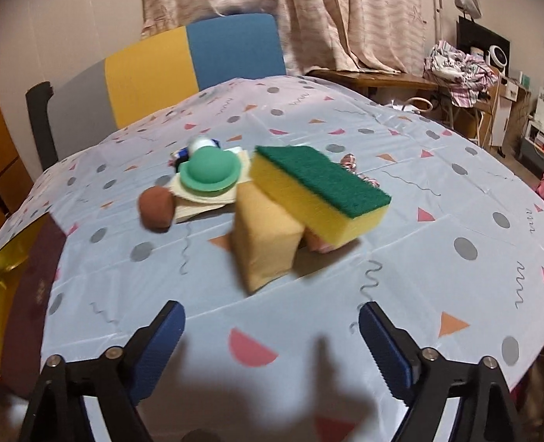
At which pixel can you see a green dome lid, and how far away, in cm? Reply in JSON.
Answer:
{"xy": [209, 170], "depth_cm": 26.5}

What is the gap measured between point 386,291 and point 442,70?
1.590 metres

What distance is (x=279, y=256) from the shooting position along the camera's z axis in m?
0.175

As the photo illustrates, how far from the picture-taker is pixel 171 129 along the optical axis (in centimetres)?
58.1

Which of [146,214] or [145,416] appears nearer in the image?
[145,416]

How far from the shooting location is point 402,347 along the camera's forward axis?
7.0 centimetres

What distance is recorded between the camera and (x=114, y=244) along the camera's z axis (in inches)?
10.04

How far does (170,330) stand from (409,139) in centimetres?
46.4

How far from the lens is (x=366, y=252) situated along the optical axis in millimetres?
207

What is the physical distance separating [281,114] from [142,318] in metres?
0.464

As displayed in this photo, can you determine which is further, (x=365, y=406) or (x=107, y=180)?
(x=107, y=180)

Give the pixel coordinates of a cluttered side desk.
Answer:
[460,69]

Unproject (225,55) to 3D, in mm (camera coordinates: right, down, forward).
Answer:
(-187, -686, 805)

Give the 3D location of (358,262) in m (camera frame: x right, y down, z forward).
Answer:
(0.077, 0.036, 0.201)

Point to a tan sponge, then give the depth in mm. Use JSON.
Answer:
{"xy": [265, 236], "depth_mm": 159}

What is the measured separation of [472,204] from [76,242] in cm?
56.4

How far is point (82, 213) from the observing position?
1.071ft

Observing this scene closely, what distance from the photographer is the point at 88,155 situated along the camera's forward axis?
1.781 ft

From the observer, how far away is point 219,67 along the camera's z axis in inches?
32.33

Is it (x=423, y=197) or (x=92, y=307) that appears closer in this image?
(x=92, y=307)
